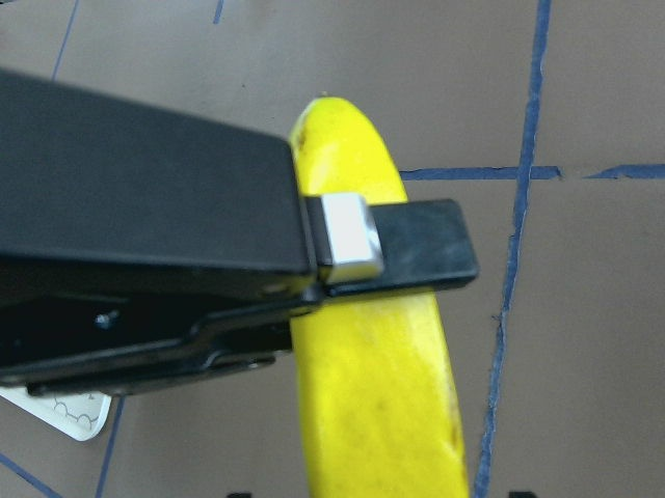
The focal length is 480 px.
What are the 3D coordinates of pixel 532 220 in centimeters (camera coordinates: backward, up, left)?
(-34.5, 1.9, -14.3)

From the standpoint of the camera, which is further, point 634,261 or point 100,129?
point 634,261

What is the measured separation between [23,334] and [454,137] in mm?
358

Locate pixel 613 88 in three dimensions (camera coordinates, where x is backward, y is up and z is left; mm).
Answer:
(-336, 112, -196)

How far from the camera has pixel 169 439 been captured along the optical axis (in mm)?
485

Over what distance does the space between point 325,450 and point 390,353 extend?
2.4 cm

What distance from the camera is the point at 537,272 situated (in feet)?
1.100

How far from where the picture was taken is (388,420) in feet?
0.333

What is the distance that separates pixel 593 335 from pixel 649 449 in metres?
0.071

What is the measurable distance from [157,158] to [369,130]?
5.9 centimetres

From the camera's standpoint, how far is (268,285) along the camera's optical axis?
0.088 m

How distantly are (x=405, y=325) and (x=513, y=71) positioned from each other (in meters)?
0.338

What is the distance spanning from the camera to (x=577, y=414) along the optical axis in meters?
0.303

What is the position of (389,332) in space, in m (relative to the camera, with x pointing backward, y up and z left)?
(-0.106, -0.019, -0.012)

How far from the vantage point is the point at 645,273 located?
301 mm

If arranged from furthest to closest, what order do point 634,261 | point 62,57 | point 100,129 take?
point 62,57 → point 634,261 → point 100,129

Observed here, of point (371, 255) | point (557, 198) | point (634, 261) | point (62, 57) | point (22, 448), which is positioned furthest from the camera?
point (62, 57)

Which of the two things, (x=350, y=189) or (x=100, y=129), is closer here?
(x=100, y=129)

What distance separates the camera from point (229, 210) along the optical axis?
82 millimetres

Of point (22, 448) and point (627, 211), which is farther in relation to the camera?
point (22, 448)

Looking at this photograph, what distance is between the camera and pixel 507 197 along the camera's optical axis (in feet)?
1.175

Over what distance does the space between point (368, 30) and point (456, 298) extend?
0.917 ft

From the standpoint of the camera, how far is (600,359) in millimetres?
303
